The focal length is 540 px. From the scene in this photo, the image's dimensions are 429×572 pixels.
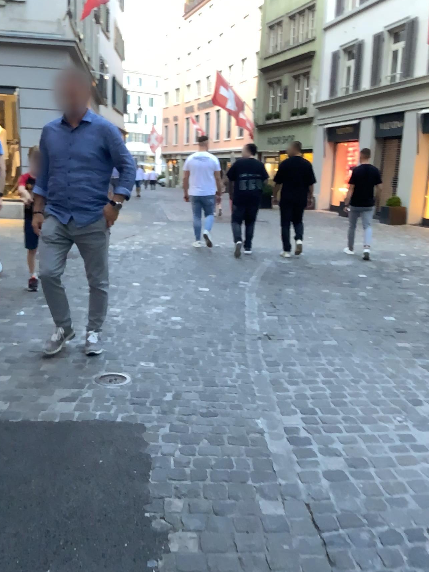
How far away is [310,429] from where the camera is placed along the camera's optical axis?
270cm

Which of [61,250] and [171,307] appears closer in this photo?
[61,250]

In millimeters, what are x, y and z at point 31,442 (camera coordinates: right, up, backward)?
(-818, -698, -2394)

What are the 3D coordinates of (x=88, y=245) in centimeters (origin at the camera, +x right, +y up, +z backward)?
(-80, 26, -338)

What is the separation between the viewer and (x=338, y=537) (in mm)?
1900

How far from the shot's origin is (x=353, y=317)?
4855 millimetres

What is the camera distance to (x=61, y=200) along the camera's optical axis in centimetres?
327

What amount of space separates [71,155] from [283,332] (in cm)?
216

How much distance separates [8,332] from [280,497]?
251 cm

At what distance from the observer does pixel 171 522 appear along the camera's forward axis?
6.33ft

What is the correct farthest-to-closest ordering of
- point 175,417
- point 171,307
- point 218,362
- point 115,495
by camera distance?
point 171,307
point 218,362
point 175,417
point 115,495

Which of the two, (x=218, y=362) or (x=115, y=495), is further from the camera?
(x=218, y=362)

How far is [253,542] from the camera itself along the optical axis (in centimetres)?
186

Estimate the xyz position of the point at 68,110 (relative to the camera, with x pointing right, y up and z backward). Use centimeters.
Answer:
(-86, 103, -312)

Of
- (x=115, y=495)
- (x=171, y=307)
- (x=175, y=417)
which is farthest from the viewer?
(x=171, y=307)

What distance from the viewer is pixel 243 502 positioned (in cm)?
208

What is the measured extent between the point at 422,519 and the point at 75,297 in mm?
3570

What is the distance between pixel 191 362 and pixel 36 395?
3.46 feet

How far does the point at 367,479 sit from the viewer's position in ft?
7.40

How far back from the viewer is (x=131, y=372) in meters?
3.31

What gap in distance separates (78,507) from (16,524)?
0.22 m

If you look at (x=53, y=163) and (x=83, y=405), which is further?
(x=53, y=163)

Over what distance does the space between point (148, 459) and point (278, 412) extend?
2.78ft
